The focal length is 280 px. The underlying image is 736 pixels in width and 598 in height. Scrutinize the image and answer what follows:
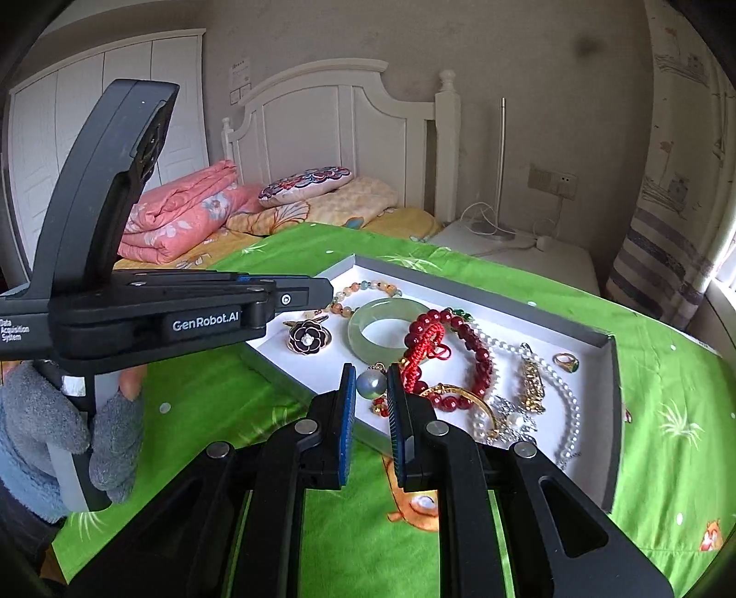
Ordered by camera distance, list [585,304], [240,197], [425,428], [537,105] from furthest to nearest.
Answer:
[240,197]
[537,105]
[585,304]
[425,428]

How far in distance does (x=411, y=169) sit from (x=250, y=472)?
1.108m

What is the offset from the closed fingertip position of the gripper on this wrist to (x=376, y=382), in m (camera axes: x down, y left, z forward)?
(-0.004, -0.001, -0.012)

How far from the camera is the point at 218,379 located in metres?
0.210

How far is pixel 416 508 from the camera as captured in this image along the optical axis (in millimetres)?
128

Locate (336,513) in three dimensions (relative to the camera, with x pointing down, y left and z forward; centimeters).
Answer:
(11.8, 1.9, 12.7)

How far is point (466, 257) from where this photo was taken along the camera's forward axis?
0.371m

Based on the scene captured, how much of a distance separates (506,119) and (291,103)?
3.297ft

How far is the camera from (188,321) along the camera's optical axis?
2.97 inches

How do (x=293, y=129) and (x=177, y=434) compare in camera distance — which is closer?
(x=177, y=434)

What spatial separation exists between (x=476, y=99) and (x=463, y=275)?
2.715ft

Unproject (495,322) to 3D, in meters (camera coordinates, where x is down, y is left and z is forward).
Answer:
(0.018, -0.119, 0.251)

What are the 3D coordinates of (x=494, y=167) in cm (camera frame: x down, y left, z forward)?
(-48.2, -43.6, 84.6)

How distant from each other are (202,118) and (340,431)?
2.517m

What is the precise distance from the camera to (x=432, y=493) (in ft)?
0.443

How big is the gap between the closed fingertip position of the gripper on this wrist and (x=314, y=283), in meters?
0.065

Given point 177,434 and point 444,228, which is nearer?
point 177,434

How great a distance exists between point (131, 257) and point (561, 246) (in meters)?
1.684

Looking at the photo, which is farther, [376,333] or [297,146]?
[297,146]

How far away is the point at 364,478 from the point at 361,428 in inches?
1.35

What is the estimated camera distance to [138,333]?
0.062 m

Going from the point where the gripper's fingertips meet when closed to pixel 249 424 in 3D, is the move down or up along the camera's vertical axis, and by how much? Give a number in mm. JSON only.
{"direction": "down", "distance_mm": 49}

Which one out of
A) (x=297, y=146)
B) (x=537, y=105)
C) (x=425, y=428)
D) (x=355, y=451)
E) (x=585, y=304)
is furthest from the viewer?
(x=297, y=146)

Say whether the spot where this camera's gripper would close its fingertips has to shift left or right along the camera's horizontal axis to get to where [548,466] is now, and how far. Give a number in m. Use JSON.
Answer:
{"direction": "right", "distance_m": 0.045}

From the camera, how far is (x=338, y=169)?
1008 millimetres

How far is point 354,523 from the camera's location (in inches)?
4.81

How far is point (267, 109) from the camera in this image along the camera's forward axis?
120.3 cm
